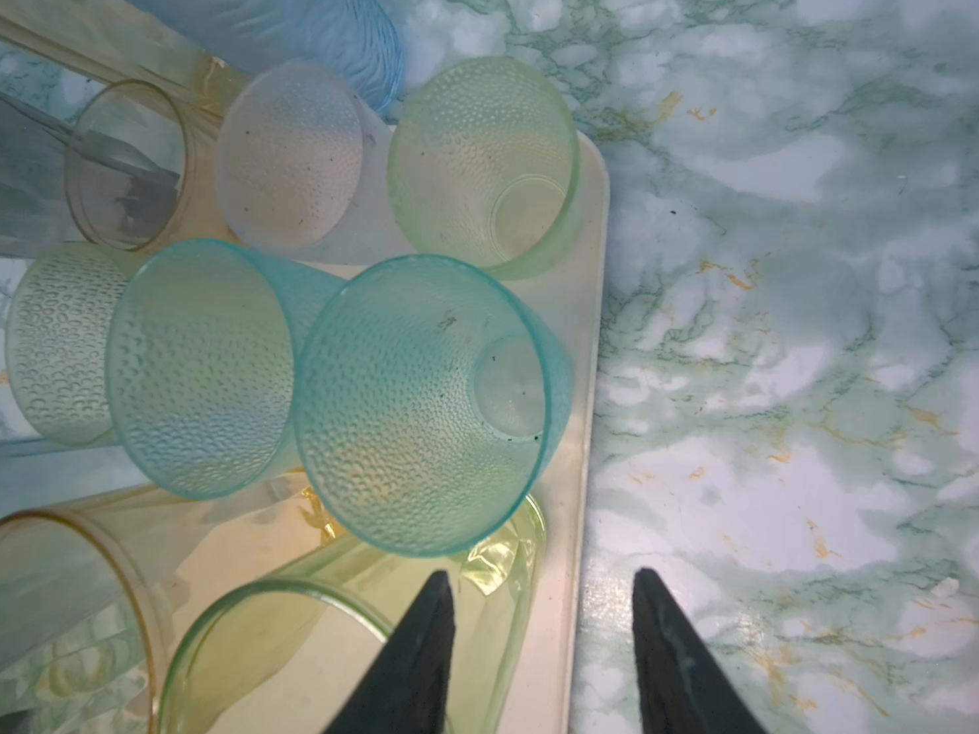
Input: Measuring distance in pixels from the image's bottom edge, which of the cup at <485, 124> or the pale blue tumbler at <269, 11> is closer?
Output: the cup
Input: If this photo were cropped to just its left half, would most of the teal tumbler at <216, 311> survive the crop?
Output: yes
Input: Scanning the image like a line of Arabic text, which would you come to first, the teal tumbler at <216, 311> or the cup at <485, 124>?
Output: the cup
Input: Which way do you tap the pale blue tumbler at <269, 11>, right or left in this view, to close the gap between it and the cup at <485, 124>?
Output: right
